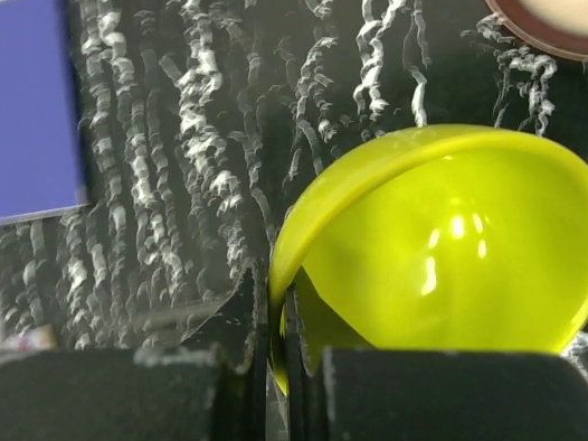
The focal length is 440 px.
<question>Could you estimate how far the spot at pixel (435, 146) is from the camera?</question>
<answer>roughly 114 millimeters</answer>
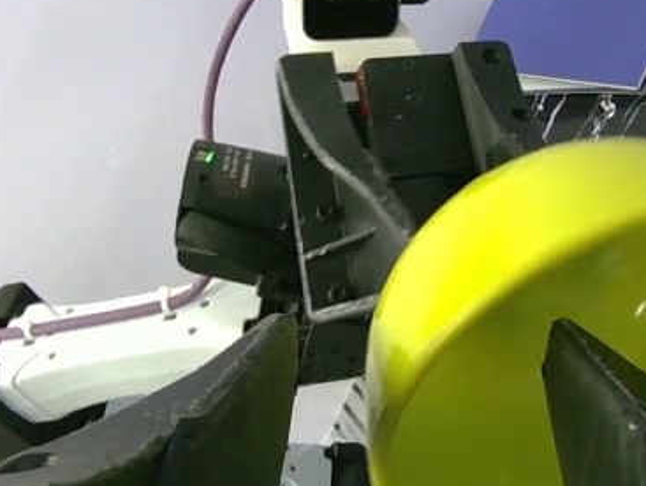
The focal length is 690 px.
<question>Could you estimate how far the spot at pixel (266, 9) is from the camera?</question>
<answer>roughly 832 millimeters</answer>
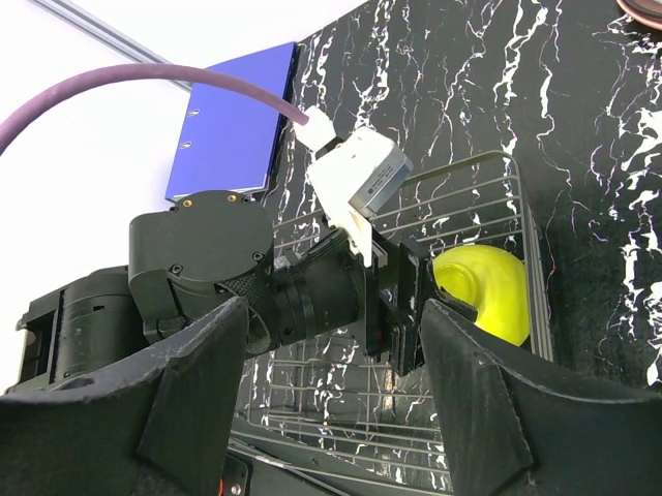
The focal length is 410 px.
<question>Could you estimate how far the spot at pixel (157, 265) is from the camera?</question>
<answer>roughly 182 millimeters</answer>
